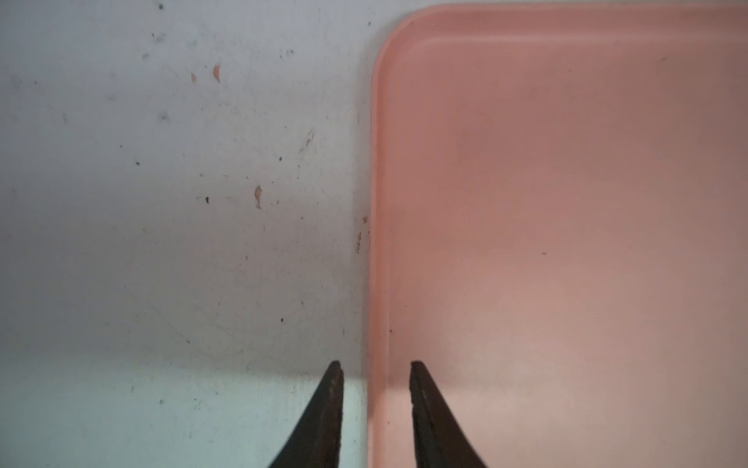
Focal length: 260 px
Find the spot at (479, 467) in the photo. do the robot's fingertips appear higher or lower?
The robot's fingertips are higher in the photo.
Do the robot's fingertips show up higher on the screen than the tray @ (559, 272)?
No.
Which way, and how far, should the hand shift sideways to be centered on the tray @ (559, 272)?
The left/right gap between the gripper fingers and the tray @ (559, 272) measures 8.7 cm to the right.
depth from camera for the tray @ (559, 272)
The range from the camera to the tray @ (559, 272) is 12.4 cm.
